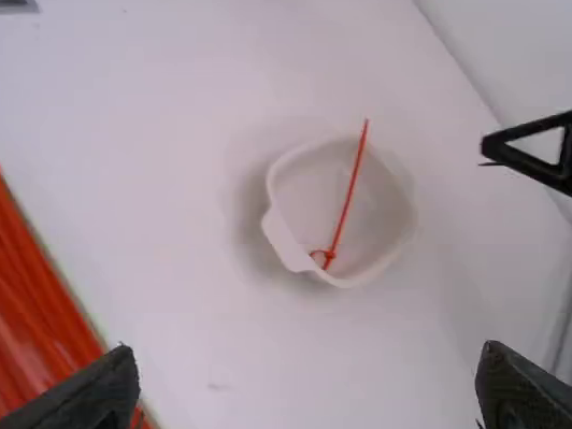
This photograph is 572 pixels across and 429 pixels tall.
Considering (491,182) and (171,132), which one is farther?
(491,182)

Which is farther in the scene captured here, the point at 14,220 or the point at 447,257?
the point at 447,257

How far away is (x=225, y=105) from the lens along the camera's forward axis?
0.447 metres

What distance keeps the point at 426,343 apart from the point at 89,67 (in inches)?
17.25

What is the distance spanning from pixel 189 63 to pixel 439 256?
384 millimetres

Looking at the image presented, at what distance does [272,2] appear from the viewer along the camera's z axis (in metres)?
0.582

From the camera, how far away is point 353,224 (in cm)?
47.6

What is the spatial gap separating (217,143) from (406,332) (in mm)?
285

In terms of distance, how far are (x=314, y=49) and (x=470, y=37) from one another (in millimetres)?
465

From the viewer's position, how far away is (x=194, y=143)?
0.404 metres

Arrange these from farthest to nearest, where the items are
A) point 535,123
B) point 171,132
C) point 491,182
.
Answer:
point 491,182
point 171,132
point 535,123

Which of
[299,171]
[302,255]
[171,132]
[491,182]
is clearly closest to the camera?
[302,255]

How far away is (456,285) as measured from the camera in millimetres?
540

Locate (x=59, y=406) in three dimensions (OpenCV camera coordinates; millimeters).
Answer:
(-36, 30, 67)

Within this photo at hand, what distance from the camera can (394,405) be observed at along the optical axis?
0.402m

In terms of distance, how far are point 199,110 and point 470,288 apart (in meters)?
0.413

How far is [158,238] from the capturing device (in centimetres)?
34.4

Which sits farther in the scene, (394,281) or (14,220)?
(394,281)

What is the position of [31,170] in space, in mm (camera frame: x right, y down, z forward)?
(-185, -32, 312)

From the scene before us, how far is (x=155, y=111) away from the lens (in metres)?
0.395

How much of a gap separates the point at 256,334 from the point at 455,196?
42.1 cm

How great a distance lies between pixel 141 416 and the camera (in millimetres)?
279

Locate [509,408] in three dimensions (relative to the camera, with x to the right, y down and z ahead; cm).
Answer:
(4.3, 3.7, 7.7)
